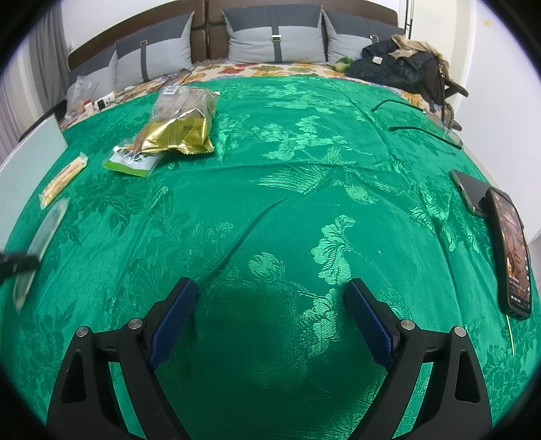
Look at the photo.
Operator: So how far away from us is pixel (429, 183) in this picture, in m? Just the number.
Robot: 0.171
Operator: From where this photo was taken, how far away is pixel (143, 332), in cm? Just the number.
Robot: 6.3
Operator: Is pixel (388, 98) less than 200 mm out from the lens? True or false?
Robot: false
